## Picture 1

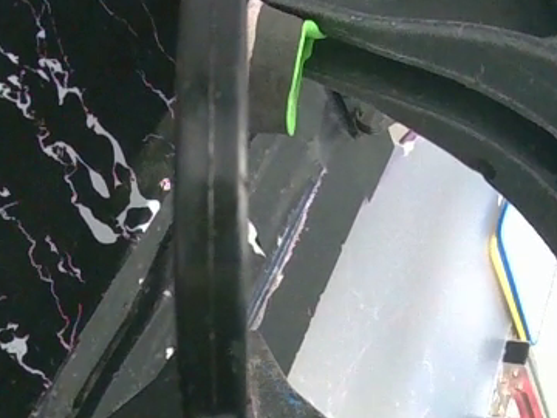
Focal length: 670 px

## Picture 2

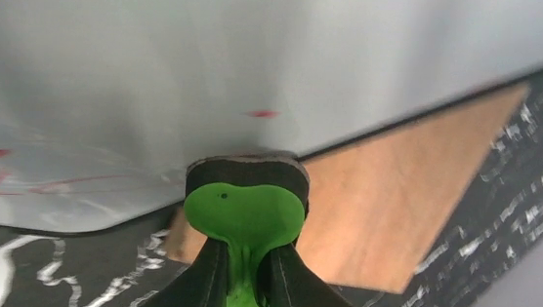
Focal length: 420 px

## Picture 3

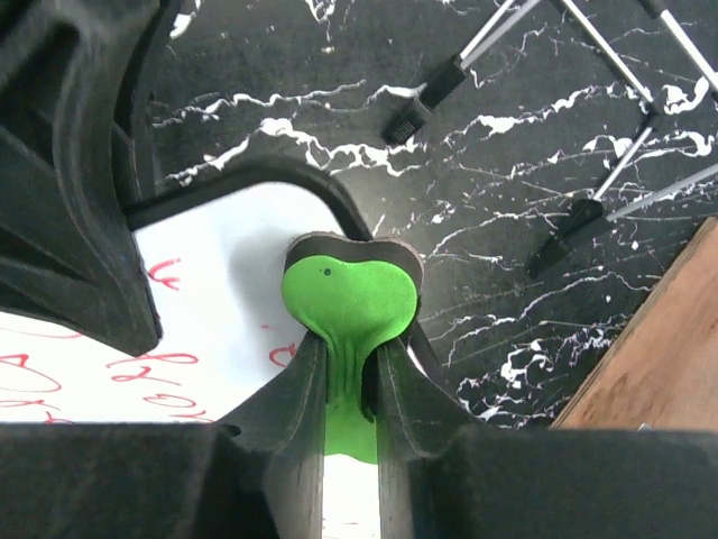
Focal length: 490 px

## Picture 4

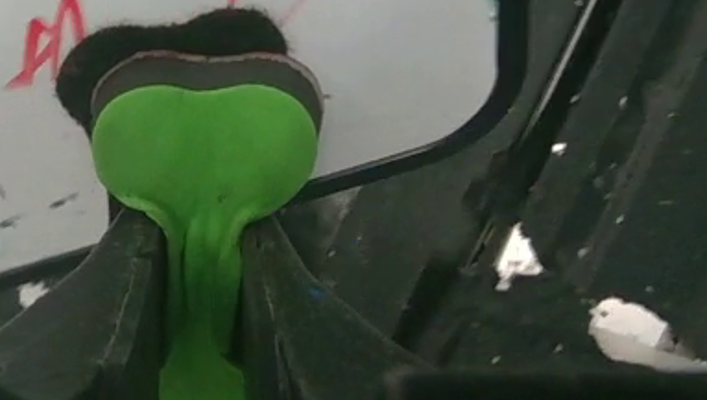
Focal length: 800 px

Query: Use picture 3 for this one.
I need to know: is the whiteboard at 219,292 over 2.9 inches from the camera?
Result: yes
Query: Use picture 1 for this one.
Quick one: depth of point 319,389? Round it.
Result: 18 inches
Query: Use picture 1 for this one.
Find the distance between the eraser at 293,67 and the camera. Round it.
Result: 7 inches
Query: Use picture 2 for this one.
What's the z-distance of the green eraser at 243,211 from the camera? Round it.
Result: 5 inches
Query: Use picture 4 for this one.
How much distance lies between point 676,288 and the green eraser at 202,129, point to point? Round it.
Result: 5 inches
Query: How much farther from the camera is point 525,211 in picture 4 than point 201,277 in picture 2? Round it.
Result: 3 inches
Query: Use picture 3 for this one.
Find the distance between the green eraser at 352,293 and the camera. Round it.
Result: 5 inches
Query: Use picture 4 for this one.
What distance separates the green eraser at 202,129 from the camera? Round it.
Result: 5 inches
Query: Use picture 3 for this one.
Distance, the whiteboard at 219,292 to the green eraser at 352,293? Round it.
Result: 2 inches
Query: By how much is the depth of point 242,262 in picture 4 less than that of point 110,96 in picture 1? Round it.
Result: 7 inches
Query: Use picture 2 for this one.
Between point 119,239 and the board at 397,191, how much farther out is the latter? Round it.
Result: 3 inches
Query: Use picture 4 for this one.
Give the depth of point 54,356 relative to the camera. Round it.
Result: 3 inches
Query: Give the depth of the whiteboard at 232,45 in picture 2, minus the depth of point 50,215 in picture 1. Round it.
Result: -3 inches
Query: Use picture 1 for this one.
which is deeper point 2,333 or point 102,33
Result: point 102,33
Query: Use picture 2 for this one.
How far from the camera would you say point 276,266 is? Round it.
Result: 4 inches
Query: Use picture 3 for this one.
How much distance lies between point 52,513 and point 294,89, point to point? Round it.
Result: 13 inches
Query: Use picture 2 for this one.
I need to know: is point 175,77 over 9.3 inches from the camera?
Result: no
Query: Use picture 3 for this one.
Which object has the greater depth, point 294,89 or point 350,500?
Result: point 294,89
